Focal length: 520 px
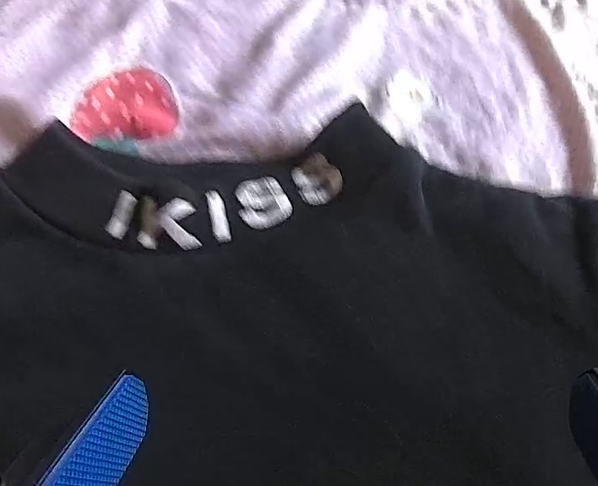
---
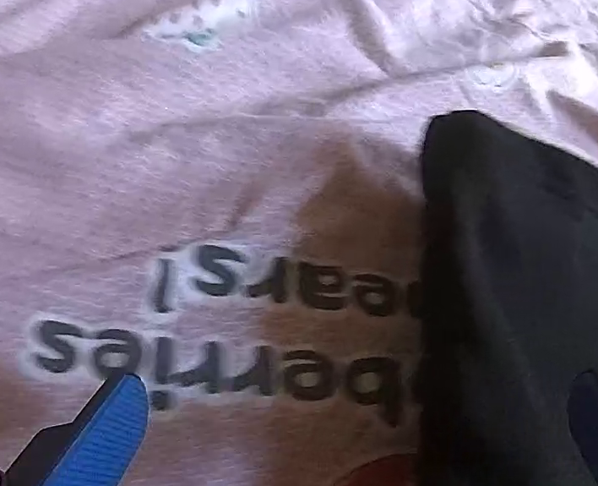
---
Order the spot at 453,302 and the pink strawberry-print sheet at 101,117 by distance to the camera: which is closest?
spot at 453,302
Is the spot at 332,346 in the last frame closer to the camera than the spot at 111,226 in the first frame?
Yes
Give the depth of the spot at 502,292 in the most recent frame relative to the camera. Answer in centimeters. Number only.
15.1
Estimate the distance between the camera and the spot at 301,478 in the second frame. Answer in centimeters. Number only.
13.7
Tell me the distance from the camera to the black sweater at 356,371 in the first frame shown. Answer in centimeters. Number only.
16.7
